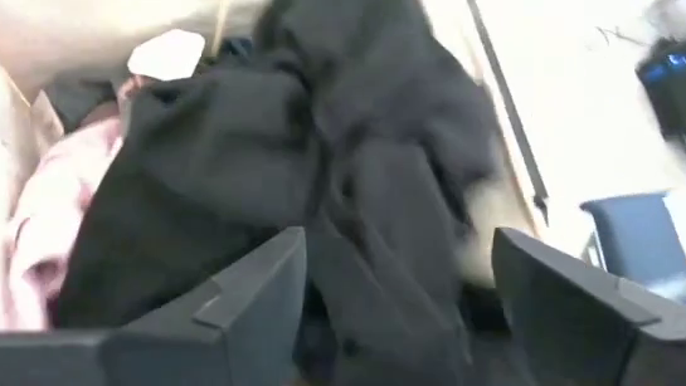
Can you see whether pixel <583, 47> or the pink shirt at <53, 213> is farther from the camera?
pixel <583, 47>
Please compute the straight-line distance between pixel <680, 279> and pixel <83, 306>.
1080 millimeters
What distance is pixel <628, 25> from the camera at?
2321 millimeters
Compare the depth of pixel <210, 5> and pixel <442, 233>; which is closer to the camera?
pixel <442, 233>
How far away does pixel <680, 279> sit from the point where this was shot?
845 millimeters
